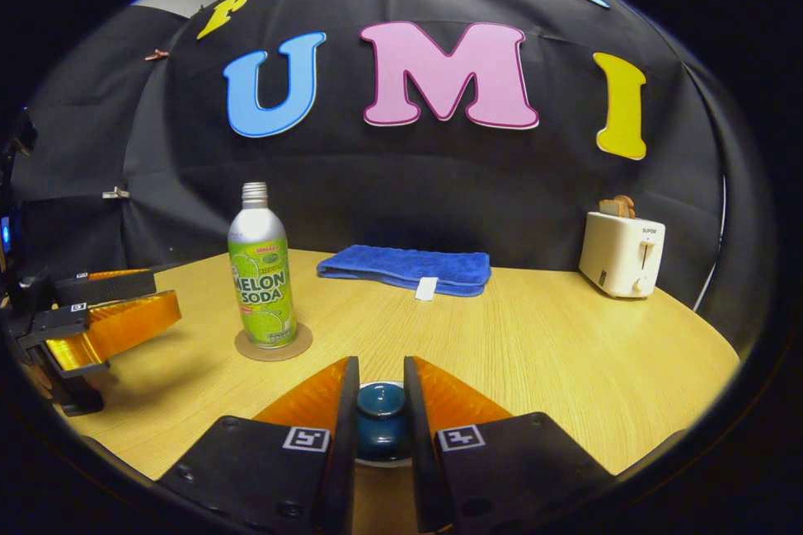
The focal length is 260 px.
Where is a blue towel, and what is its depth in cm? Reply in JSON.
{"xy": [404, 268], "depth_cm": 57.0}
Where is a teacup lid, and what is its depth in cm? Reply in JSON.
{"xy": [379, 409], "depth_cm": 9.7}
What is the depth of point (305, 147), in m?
0.61
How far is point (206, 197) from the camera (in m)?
0.77
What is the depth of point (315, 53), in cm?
47.3
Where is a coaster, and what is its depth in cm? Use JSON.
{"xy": [274, 354], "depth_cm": 25.7}
